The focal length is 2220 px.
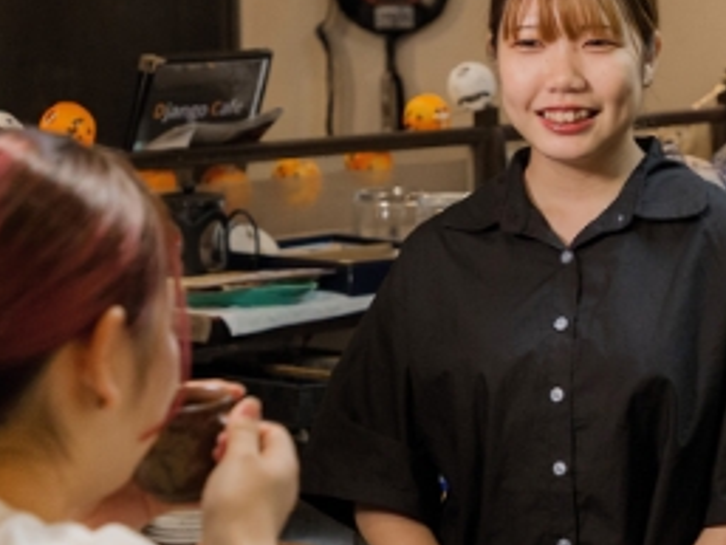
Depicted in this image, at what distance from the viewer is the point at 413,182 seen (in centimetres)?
476

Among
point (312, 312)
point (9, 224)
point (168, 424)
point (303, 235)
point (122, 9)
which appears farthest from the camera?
point (122, 9)

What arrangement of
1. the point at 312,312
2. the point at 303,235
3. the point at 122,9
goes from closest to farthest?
the point at 312,312 < the point at 303,235 < the point at 122,9

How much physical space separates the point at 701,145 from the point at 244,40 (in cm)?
221

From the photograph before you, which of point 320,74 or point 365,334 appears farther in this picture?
point 320,74

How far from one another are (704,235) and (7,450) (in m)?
1.27

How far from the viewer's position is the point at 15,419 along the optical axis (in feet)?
4.26

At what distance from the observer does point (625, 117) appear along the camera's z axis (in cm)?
242

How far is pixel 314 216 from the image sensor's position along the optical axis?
452 centimetres

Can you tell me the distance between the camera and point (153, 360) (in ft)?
4.34

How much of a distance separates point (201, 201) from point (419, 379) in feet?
5.14

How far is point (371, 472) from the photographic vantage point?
2452 millimetres

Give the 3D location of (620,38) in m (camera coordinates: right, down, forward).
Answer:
(0.28, -0.25, 2.39)

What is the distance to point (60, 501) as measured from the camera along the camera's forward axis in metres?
1.32

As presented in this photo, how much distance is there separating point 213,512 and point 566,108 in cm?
105

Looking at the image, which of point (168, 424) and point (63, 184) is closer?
point (63, 184)

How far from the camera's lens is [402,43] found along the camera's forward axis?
24.9 feet

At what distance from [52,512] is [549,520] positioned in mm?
1152

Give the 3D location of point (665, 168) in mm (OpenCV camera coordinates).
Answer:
(340, -118, 2491)

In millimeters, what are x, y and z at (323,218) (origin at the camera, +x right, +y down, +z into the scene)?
(-79, -109, 4542)

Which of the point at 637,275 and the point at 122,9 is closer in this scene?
the point at 637,275

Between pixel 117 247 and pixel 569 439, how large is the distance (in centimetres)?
116

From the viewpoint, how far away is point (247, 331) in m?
3.66
